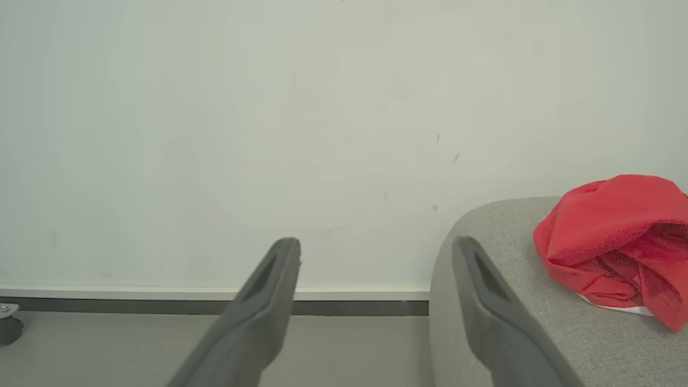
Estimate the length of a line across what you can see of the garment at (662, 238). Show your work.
Physical size ≈ 10.9 cm
Opposite edges: (638, 314), (679, 189)
Apparent size = √((679 − 638)² + (314 − 189)²) = 132 px
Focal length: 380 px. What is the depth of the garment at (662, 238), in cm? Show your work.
Depth = focal length × physical size / apparent size = 380 × 10.9 / 132 = 31.4 cm
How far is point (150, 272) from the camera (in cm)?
78.1
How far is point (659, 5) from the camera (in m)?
0.534
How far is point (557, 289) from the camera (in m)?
0.351
